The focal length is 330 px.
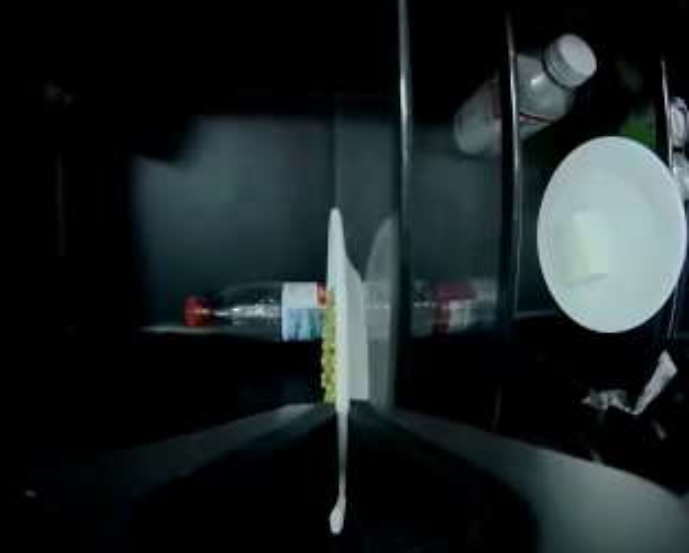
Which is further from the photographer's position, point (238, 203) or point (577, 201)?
point (238, 203)

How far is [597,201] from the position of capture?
0.738 ft

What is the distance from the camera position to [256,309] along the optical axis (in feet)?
1.113

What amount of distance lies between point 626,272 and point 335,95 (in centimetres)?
32.4

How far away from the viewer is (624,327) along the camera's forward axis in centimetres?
20.7

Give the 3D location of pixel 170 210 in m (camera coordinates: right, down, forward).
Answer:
(-0.197, -0.071, 0.347)

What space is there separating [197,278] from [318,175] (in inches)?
7.17

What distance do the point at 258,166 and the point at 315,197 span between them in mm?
73

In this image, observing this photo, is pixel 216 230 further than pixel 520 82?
Yes

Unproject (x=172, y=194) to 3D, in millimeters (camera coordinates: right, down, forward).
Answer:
(-193, -88, 343)

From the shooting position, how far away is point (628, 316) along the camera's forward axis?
0.204m

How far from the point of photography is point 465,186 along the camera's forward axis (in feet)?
1.223

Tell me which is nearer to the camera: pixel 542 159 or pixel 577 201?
pixel 577 201

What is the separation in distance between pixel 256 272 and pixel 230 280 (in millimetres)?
32

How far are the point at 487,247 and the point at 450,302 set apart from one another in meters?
0.095

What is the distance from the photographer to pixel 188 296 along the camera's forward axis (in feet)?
1.216

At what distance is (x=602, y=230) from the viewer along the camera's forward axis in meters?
0.222

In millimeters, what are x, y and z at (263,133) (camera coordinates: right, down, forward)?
(-90, -156, 340)

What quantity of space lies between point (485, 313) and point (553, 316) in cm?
13.2

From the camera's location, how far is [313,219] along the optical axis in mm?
369

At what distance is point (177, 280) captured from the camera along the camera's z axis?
0.365 m
